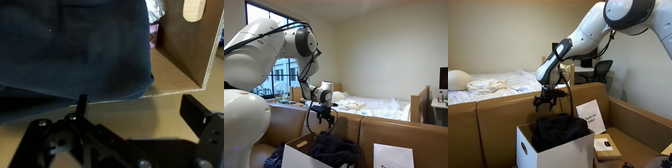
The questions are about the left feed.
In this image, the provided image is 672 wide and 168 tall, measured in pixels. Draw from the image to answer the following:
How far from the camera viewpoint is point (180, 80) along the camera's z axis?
0.329 metres

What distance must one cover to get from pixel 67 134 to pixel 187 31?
0.308 meters

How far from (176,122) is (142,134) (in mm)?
67

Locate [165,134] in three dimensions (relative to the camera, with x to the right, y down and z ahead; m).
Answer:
(0.088, 0.084, 0.287)

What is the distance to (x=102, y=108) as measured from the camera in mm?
333

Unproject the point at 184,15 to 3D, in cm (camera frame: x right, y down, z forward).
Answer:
(12.1, -11.5, 29.3)

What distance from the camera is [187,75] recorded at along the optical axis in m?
0.339

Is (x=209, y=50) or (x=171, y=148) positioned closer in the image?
(x=171, y=148)

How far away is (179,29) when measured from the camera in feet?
1.176

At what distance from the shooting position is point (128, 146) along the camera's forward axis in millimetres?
81

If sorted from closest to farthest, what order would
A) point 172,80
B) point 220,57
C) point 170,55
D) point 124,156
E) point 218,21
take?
point 124,156 < point 218,21 < point 172,80 < point 170,55 < point 220,57

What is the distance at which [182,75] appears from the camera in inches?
13.48

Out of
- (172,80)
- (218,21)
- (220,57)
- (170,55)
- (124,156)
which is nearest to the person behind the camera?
(124,156)

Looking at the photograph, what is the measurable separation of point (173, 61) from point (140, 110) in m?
0.143

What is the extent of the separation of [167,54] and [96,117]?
23.6 centimetres

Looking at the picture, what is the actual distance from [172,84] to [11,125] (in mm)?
302

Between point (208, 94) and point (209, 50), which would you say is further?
point (208, 94)

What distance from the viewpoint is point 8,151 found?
25.7 centimetres

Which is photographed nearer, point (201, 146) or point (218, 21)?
point (201, 146)

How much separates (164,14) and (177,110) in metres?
0.228

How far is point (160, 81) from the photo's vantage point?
0.332m

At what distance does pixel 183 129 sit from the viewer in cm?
29.3

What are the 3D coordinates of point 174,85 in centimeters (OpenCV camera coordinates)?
(11.5, 0.2, 32.0)
